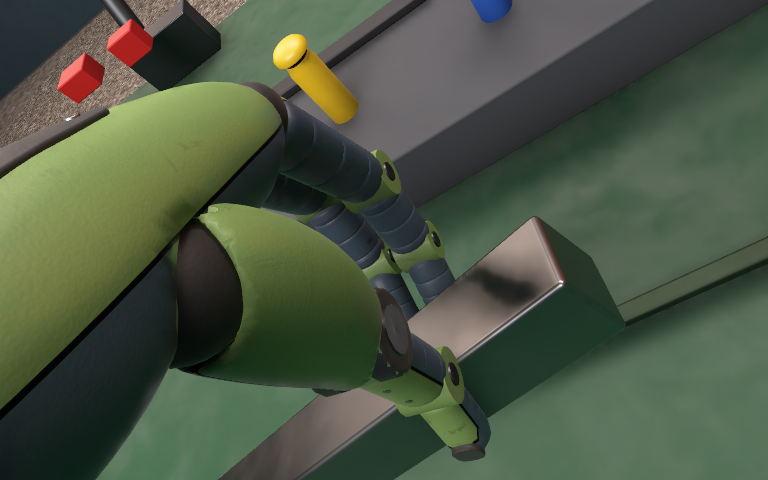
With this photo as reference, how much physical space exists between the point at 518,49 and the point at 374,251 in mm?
196

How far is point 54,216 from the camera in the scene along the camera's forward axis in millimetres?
64

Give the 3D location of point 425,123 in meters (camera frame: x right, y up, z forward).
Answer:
(0.026, 0.072, 0.349)

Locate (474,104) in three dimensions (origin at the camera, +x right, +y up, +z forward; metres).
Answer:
(0.053, 0.080, 0.334)

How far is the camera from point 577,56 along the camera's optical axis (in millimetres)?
318

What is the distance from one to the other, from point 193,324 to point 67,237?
0.068ft

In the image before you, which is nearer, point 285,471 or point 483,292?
point 483,292

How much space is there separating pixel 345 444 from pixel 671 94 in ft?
0.879

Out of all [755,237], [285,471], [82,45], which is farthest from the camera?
[82,45]

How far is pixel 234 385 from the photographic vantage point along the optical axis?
40.5 cm

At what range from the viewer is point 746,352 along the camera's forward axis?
0.245 metres

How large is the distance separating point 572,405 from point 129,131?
0.817 ft

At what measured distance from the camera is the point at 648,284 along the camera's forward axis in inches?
11.08

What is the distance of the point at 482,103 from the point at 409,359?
23.3 cm

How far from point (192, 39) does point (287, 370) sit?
66.0cm

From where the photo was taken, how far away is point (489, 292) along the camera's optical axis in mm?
172

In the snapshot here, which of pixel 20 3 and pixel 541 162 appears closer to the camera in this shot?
pixel 541 162

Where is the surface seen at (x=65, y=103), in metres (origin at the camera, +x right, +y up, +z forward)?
(-2.110, 0.904, 3.755)

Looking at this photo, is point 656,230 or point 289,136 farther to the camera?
point 656,230

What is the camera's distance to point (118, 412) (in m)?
0.063

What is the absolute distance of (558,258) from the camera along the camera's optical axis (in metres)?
0.160

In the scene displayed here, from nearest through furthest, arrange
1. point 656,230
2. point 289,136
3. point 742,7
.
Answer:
1. point 289,136
2. point 656,230
3. point 742,7

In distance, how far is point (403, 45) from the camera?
1.311 ft
